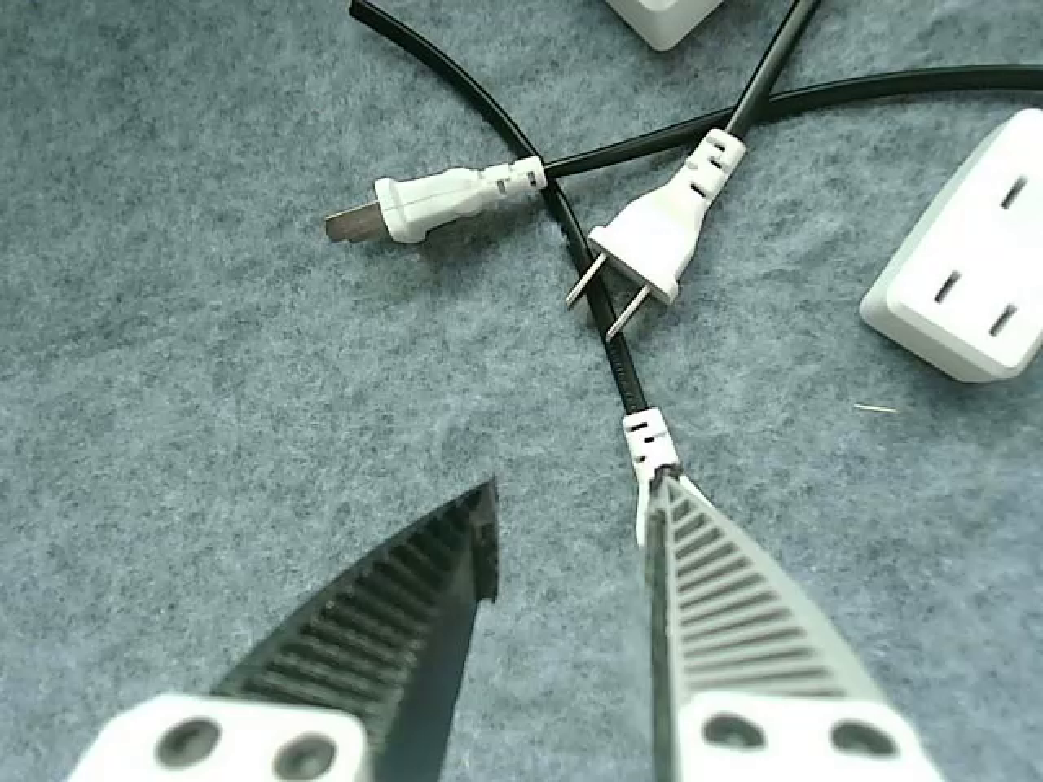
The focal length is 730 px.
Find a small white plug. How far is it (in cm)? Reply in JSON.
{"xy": [411, 207], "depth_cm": 16.9}
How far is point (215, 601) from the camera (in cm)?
19.7
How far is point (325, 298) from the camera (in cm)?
19.5
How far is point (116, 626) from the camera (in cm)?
20.4
